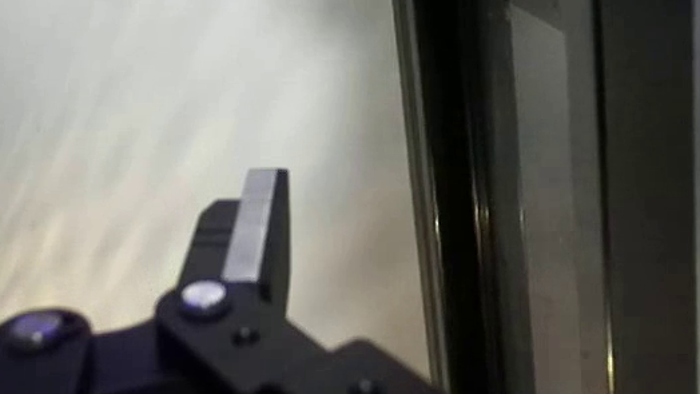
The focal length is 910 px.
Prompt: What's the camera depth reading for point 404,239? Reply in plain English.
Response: Its depth is about 40.4 centimeters.

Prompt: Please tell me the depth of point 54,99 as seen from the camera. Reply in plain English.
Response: The camera is 36.2 centimeters from point 54,99.

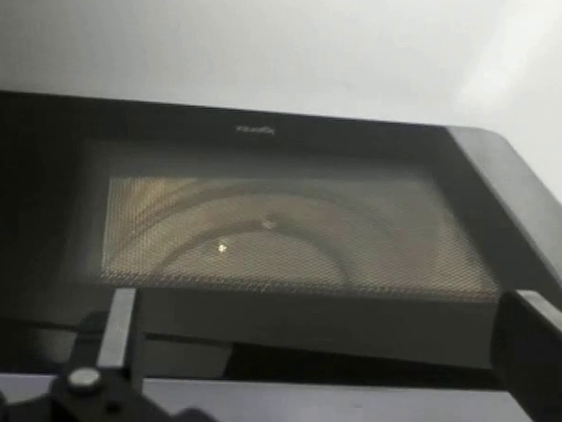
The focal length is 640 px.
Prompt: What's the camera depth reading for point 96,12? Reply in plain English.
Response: Its depth is about 40.7 centimeters.

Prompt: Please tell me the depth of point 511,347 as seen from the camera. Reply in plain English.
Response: The camera is 16.0 centimeters from point 511,347.

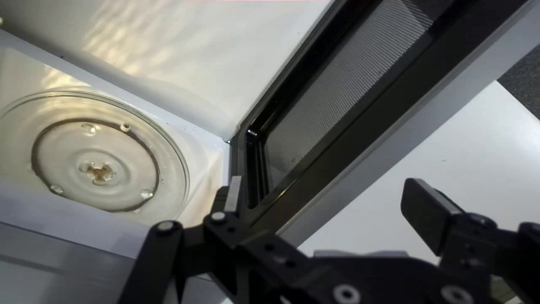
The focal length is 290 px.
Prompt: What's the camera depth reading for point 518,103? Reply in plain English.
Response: Its depth is about 48.5 centimeters.

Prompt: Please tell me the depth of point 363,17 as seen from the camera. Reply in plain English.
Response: The camera is 31.5 centimeters from point 363,17.

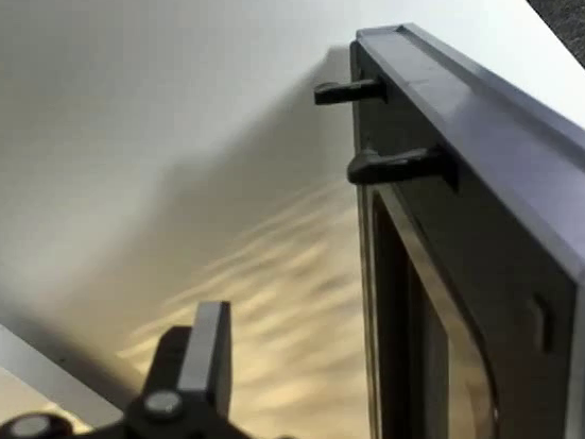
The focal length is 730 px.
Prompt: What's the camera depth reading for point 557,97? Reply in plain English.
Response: Its depth is about 36.4 centimeters.

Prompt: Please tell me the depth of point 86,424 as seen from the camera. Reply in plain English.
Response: The camera is 37.1 centimeters from point 86,424.

